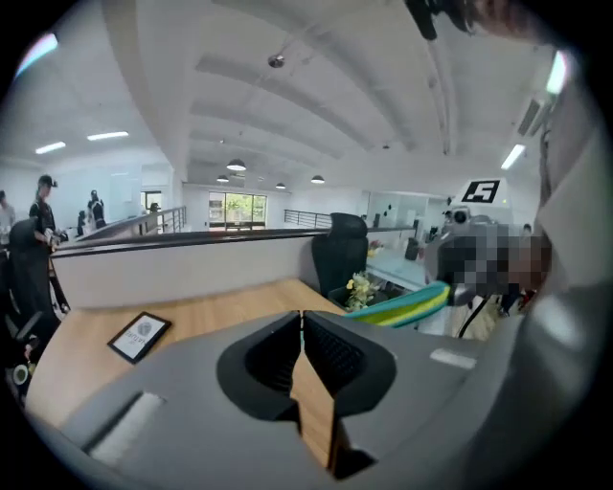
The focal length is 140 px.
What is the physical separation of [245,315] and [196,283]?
0.268m

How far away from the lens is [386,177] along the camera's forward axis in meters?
4.183

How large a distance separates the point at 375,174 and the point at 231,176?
5.515 meters

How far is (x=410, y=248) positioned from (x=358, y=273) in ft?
2.847

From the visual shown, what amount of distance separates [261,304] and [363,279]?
2.269 feet

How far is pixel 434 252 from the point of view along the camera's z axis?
0.151m

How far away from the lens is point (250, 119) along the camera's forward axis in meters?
3.080

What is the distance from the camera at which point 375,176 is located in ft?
14.526

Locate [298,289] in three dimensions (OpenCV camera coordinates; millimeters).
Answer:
(-22, 248, 726)

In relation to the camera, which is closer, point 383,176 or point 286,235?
point 286,235

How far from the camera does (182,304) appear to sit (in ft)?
1.544

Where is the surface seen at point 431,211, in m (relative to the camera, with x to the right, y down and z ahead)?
(3.814, -0.911, 3.385)

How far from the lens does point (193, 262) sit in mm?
519

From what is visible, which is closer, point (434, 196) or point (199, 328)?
point (199, 328)

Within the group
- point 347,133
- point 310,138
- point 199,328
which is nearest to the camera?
point 199,328

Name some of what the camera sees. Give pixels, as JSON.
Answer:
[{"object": "pouch", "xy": [408, 303]}]

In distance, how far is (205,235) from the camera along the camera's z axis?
580 mm

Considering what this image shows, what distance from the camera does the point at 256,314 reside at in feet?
1.681
